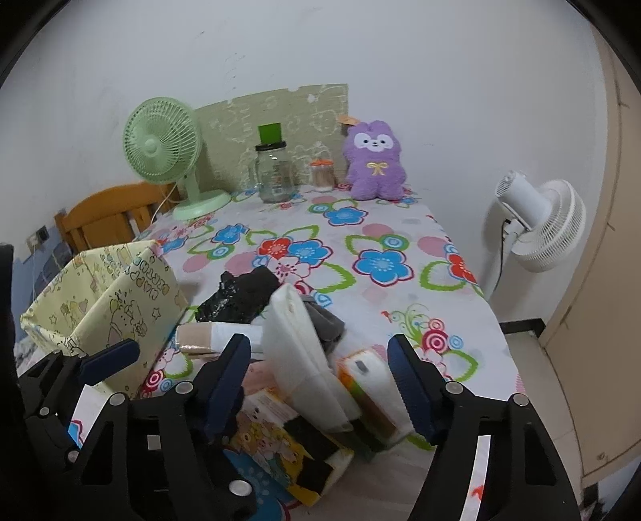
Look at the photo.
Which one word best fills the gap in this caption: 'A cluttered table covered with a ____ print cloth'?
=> floral
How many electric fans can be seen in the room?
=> two fans
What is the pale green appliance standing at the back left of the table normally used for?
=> blowing cool air
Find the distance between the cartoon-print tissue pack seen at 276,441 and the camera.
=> 119 millimetres
